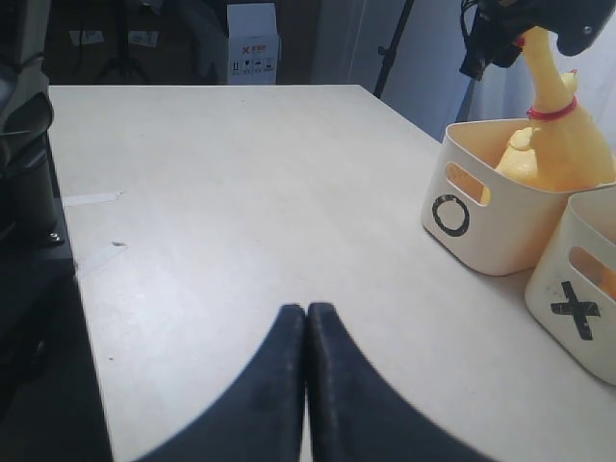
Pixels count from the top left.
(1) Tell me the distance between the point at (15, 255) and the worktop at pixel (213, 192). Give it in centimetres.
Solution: 25.1 cm
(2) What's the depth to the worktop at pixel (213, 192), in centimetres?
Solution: 67.1 cm
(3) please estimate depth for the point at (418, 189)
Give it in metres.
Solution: 0.786 m
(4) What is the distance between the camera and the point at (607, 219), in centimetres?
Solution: 60.0 cm
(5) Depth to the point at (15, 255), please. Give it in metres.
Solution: 0.508 m
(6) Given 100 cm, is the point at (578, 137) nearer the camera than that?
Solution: yes
